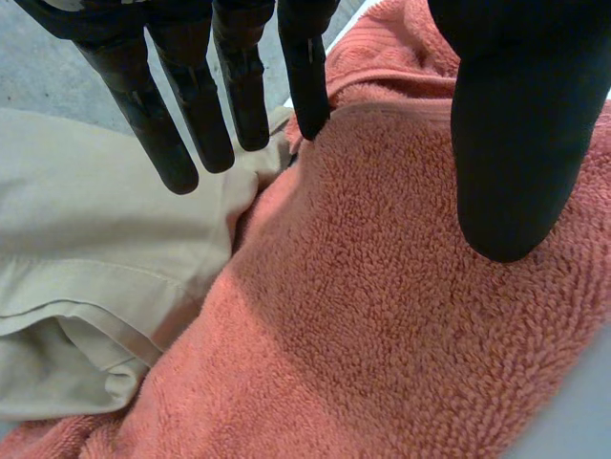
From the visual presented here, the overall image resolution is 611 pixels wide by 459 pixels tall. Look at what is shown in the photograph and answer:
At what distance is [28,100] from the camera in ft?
1.377

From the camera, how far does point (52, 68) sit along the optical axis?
423 mm

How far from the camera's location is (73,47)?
42.8 cm

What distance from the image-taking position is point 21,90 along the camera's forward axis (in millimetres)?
415

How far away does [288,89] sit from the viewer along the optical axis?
53.8 centimetres

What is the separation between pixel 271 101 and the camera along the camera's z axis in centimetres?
53.4
